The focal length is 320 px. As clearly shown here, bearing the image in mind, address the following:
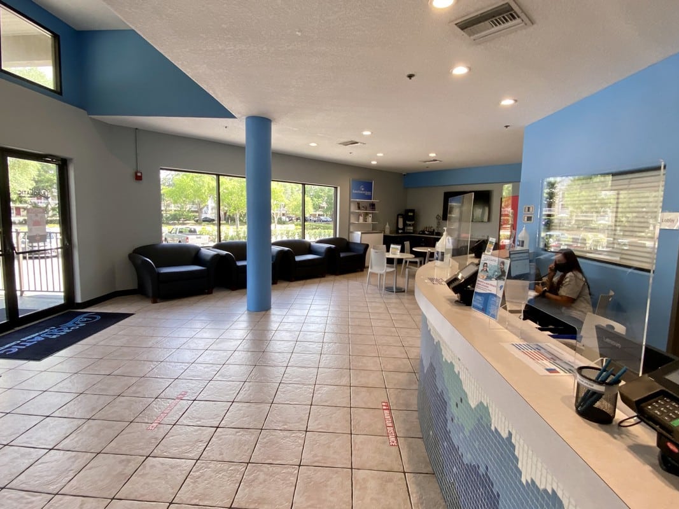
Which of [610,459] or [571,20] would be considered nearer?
[610,459]

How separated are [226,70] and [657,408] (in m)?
3.69

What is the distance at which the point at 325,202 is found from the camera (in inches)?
351

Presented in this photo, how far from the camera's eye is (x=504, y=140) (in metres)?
5.65

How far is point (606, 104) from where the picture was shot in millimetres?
3302

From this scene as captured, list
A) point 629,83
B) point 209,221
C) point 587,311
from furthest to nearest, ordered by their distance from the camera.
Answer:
point 209,221
point 629,83
point 587,311

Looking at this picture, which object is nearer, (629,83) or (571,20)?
(571,20)

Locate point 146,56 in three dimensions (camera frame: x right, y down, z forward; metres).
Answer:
(-2.93, -2.99, 4.88)

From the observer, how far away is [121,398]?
2.60 meters

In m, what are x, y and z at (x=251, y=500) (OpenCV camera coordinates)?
(-0.47, 1.31, 1.73)

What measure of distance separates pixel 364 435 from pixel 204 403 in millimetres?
1281

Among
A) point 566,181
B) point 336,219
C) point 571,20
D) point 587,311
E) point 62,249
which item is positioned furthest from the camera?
point 336,219

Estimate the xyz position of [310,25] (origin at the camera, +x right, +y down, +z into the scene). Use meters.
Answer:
(-0.21, -1.63, 2.31)

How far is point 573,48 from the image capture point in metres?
2.55

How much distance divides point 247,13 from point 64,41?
14.1ft

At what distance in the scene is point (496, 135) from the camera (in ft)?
17.2

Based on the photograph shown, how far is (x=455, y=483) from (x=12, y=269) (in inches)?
207

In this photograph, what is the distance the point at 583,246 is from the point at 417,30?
1.83 metres

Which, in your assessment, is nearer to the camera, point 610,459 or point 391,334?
point 610,459

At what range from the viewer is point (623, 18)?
217 cm

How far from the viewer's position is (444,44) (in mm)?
2510

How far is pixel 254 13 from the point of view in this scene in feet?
7.18

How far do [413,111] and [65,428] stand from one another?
457 cm
